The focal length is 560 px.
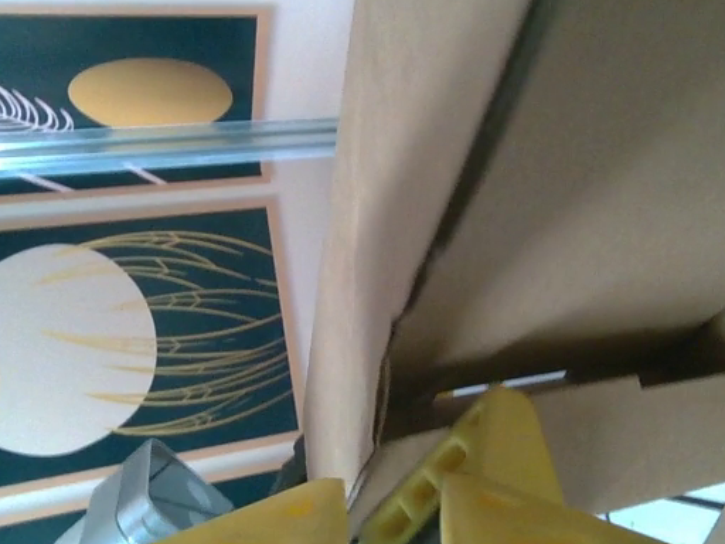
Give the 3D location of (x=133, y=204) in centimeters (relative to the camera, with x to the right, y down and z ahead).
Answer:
(-30.0, -8.8, 74.6)

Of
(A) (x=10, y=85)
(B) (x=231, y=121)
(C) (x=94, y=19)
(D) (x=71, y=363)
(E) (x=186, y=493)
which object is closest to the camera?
(E) (x=186, y=493)

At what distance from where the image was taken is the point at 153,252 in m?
0.738

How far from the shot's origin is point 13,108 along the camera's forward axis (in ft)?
2.124

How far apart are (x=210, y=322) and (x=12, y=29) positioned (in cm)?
37.3

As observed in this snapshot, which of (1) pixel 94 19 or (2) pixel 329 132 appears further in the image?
(2) pixel 329 132

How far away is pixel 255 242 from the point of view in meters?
0.768

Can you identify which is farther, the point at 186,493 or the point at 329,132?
the point at 329,132

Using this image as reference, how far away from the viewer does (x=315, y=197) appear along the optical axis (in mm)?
800

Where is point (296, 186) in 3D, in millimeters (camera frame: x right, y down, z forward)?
(-92, -120, 798)

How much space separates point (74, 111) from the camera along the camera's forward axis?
673 mm

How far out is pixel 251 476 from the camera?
698 millimetres

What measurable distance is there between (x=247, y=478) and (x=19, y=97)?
1.675 feet

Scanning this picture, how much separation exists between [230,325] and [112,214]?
0.684 ft

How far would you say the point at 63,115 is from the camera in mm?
676

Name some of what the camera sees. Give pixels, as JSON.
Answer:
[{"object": "upright cardboard panel", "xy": [397, 166]}]

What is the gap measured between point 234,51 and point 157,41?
0.253 feet

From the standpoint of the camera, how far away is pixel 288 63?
0.649 metres
